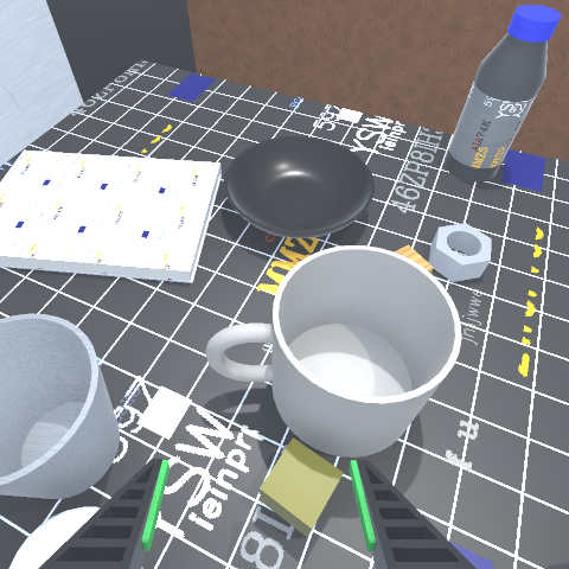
Q1. In the approach direction, what's the distance between the fingertips and the mug at [351, 346] (centimeters)?
A1. 14.4 cm

Q2. Left of the end effector or right of it, where's the bowl at [299, 186]?
A2. right

Q3. Tell me the sideways offset of the mug at [351, 346] relative to the end effector. In centimeters, please.
A3. right 6.0 cm

Q4. Along the approach vector, what's the offset from the TCP to the cup at [13, 413] (centimeters)?
A4. 9.1 cm

Q5. The book at [96, 216] — how much sideways and how much up or down to line up (centimeters)?
A5. left 13.4 cm; up 0.9 cm

Q6. Give me the side offset to the nut at [465, 244], measured from the fingertips. In centimeters, please.
A6. right 15.9 cm

Q7. In the left-right direction, how far is the block at [300, 486] from the fingers (centimeters)?
A7. right 1.9 cm

